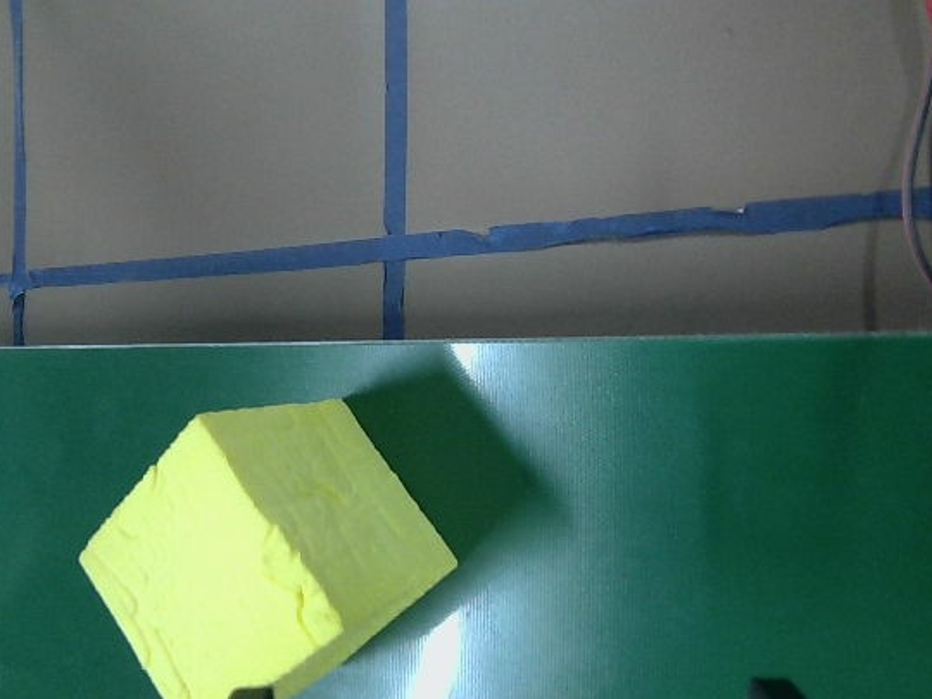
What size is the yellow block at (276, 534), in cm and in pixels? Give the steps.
Real span ~ 8.4 cm
Endpoints: (127, 640), (384, 459)
Span in pixels = sqrt((384 - 127)**2 + (640 - 459)**2) = 314 px
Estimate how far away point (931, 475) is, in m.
0.17
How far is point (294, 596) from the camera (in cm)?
18.5
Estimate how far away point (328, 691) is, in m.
0.25
